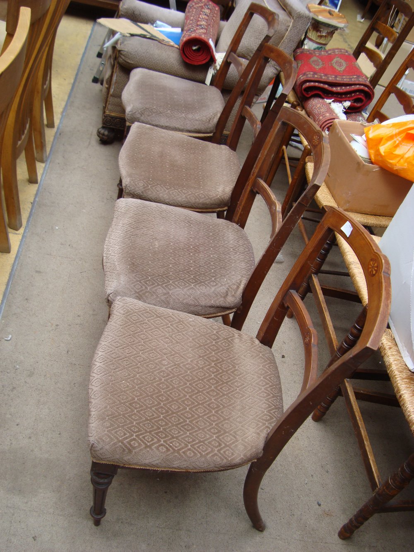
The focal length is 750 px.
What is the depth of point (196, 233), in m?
2.300
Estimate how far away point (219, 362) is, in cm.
193.0
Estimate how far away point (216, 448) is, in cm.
177.3
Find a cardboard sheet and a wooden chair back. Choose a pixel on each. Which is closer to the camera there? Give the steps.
Cardboard sheet: at (135, 29), depth ≈ 332.5 cm
Wooden chair back: at (310, 338), depth ≈ 181.7 cm
Depths: 181.7 < 332.5
Closer to the camera: wooden chair back
